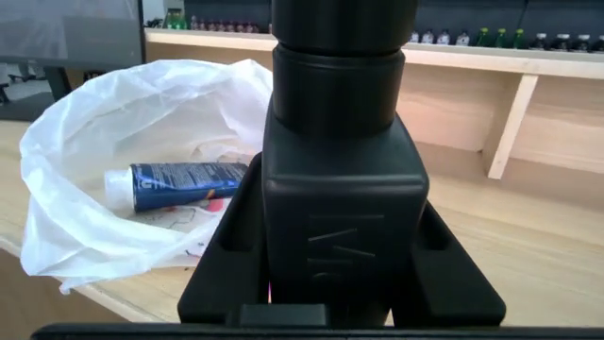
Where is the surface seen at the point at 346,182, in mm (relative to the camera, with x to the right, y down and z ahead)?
(10, 2, 63)

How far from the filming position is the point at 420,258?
3.05 inches

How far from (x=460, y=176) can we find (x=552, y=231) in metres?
0.147

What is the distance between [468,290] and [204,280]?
0.060 meters

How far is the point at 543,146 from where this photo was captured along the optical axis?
19.87 inches

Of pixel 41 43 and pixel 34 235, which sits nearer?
pixel 34 235

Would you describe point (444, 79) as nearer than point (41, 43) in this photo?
Yes

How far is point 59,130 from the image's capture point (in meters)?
0.315

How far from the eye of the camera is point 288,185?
63mm

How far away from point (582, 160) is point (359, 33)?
61.8 cm

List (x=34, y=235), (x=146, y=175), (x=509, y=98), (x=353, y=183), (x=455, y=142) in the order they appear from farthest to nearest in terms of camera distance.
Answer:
(x=455, y=142) > (x=509, y=98) > (x=146, y=175) > (x=34, y=235) > (x=353, y=183)

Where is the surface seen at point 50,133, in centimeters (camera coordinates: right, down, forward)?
(-25.1, -3.9, 30.9)

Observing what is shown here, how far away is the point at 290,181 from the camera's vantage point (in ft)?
0.207

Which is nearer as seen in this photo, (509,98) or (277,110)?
(277,110)

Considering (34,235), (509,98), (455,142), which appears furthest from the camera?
(455,142)

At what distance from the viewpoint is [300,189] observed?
0.063m

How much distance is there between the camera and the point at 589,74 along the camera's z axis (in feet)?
1.217

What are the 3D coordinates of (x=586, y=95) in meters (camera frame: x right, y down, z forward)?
(0.424, -0.113, 0.448)

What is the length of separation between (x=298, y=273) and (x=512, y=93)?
1.632 feet

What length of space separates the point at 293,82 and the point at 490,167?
0.511 metres

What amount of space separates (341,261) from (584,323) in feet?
1.037

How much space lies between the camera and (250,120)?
475mm

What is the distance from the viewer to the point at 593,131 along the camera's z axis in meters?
0.466
